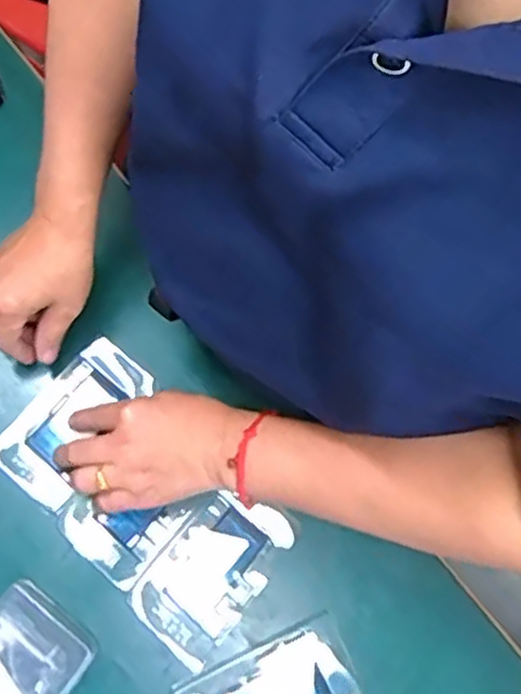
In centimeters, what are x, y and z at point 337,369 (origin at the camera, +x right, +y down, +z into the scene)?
(3.7, 1.0, 35.3)

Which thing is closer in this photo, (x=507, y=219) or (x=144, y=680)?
(x=507, y=219)

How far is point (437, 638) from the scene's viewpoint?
23.34 inches

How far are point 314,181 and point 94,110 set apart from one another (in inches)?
10.10

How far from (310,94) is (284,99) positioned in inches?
0.41

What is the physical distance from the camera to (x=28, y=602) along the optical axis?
52.0 centimetres

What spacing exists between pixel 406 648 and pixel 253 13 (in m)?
0.499

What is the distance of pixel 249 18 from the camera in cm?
23.4

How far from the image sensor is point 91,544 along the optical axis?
54.4cm

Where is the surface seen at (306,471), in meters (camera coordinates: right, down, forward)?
(0.028, 0.076, 0.459)

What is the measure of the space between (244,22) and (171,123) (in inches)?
3.05

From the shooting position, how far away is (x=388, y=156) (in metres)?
0.233

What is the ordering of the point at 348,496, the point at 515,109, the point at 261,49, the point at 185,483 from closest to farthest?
1. the point at 515,109
2. the point at 261,49
3. the point at 348,496
4. the point at 185,483

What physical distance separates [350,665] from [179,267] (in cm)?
32.9

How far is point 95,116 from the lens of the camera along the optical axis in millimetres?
459

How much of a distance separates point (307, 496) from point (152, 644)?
0.598 ft

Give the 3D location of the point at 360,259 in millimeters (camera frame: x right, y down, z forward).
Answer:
(37, -33, 269)

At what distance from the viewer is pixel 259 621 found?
0.553 meters

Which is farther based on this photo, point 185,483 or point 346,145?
point 185,483

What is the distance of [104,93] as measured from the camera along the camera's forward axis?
451mm

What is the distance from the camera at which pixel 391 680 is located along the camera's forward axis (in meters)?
0.566

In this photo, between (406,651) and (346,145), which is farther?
(406,651)

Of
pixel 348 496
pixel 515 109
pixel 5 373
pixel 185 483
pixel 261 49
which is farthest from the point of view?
pixel 5 373
